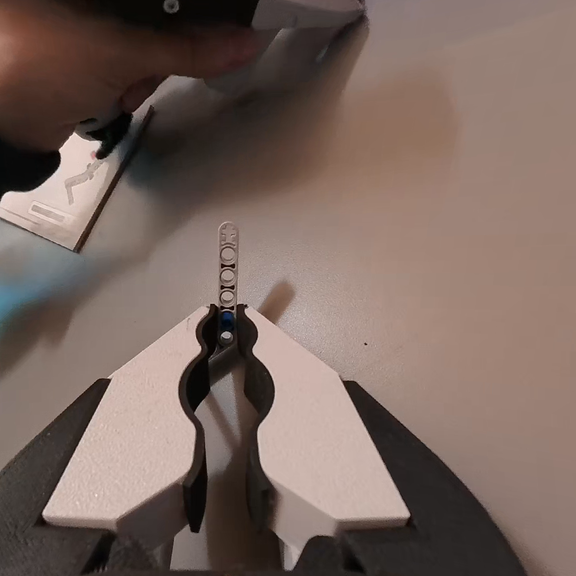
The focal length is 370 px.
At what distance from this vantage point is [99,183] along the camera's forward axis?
9.18 inches

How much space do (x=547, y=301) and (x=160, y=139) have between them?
0.209 metres

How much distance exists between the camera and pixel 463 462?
0.115m

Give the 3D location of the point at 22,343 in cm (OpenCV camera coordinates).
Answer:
(-16.4, 3.4, 20.3)

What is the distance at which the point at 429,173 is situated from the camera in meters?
0.161

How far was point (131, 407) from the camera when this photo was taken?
0.254ft

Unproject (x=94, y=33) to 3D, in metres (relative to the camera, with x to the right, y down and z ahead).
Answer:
(-0.079, -0.100, 0.155)

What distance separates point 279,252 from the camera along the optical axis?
0.553 ft

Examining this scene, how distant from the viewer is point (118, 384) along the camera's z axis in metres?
0.084

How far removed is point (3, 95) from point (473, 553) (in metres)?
0.222

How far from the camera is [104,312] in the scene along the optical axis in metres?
0.190

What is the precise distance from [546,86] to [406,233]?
2.65 inches

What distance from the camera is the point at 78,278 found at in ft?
0.687

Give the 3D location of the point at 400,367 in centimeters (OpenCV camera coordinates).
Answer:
(3.7, 2.8, 13.2)

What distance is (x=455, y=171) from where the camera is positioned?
0.517 ft
